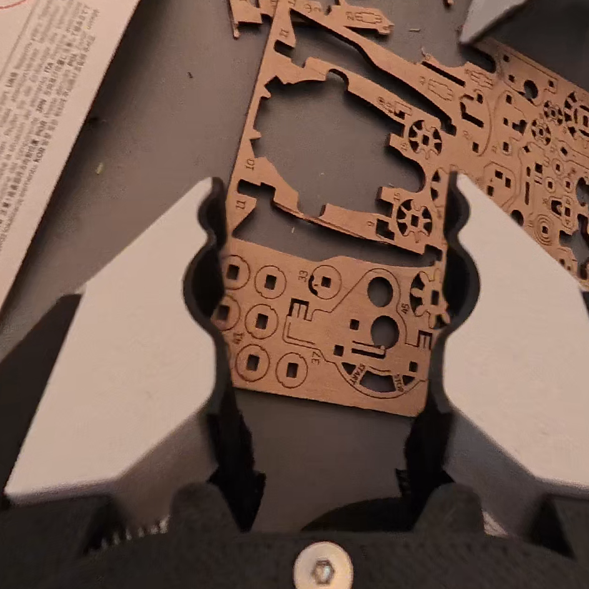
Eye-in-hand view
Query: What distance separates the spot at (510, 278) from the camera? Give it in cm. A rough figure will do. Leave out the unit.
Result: 9
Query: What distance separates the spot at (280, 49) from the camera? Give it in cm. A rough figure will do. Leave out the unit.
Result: 17
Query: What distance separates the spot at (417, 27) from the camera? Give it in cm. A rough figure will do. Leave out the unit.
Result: 19
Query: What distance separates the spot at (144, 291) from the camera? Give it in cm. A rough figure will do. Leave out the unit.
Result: 10
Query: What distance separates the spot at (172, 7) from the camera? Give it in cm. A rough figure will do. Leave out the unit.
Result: 15
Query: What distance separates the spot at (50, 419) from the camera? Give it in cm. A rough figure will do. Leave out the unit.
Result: 8
